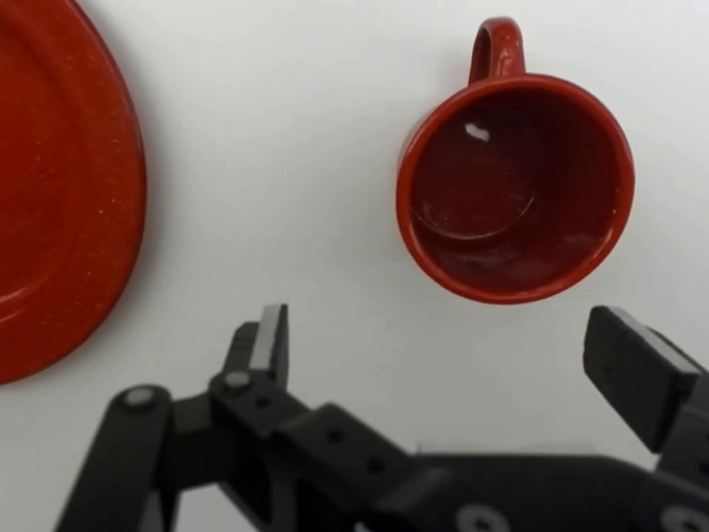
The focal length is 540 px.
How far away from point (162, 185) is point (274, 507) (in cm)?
23.4

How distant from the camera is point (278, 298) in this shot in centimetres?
31.6

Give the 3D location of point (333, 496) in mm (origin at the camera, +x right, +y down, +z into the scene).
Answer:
(-3, 36, 85)

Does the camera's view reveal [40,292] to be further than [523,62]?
Yes

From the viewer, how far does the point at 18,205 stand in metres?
0.30

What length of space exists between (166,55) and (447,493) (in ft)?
0.89

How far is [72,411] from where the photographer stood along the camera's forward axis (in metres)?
0.34

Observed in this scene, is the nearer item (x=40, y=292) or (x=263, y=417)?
(x=263, y=417)

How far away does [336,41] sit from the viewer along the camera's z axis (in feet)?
0.91

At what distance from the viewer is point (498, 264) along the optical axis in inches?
10.52

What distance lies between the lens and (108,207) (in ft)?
0.94

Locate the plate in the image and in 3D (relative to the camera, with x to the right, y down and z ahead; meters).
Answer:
[21,221], at (-0.189, -0.025, 0.300)

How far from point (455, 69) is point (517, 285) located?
0.12 meters

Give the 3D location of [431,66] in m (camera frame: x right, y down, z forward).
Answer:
(0.040, -0.103, 0.281)

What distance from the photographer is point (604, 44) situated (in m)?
0.28

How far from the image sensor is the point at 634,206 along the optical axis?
0.30 m

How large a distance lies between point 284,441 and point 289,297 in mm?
225

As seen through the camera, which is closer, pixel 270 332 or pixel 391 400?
pixel 270 332
